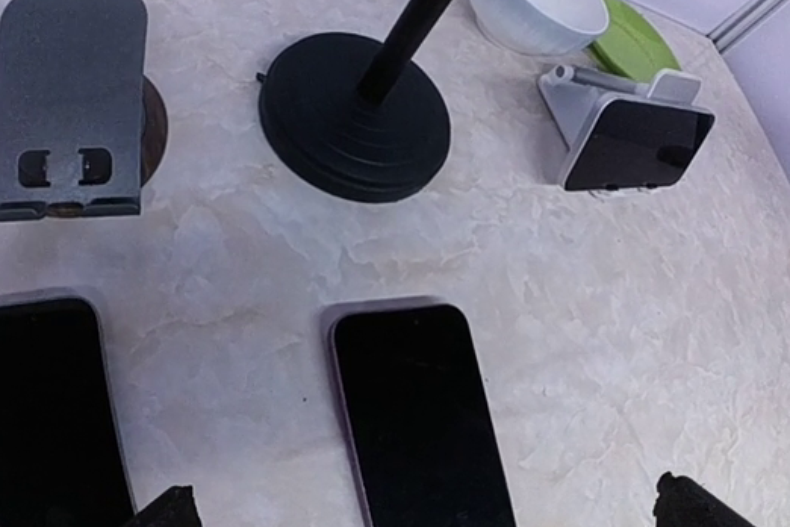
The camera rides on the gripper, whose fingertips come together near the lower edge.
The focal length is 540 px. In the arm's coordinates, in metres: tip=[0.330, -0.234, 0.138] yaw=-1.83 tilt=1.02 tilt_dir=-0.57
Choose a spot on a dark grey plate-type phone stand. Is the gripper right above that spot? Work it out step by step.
Dark grey plate-type phone stand: pixel (79, 123)
Going straight down, the gripper lands at: (285, 515)
Error right in the image ≈ -0.113 m
Error up in the image ≈ 0.138 m
Image right, in the arm's axes = (cos(yaw), sin(yaw)) = (cos(-1.83), sin(-1.83)) = (-0.256, -0.967)
Image up, in the arm's axes = (-sin(yaw), cos(yaw)) = (0.967, -0.256)
Move = error right * image right + error up * image up = -0.113 * (-0.256, -0.967) + 0.138 * (0.967, -0.256) = (0.162, 0.074) m
New position = tip + move = (0.330, -0.234) + (0.162, 0.074) = (0.492, -0.160) m
Distance to move = sqrt(0.162^2 + 0.074^2) = 0.178 m
Lined up (within 0.02 m)? 0.178 >= 0.02, so no
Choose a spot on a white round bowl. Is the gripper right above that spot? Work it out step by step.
White round bowl: pixel (513, 14)
Going straight down, the gripper lands at: (285, 515)
Error right in the image ≈ 0.109 m
Error up in the image ≈ 0.304 m
Image right, in the arm's axes = (cos(yaw), sin(yaw)) = (cos(-1.83), sin(-1.83)) = (-0.256, -0.967)
Image up, in the arm's axes = (-sin(yaw), cos(yaw)) = (0.967, -0.256)
Move = error right * image right + error up * image up = 0.109 * (-0.256, -0.967) + 0.304 * (0.967, -0.256) = (0.266, -0.183) m
New position = tip + move = (0.330, -0.234) + (0.266, -0.183) = (0.596, -0.417) m
Distance to move = sqrt(0.266^2 + (-0.183)^2) = 0.323 m
Lined up (within 0.02 m)? 0.323 >= 0.02, so no
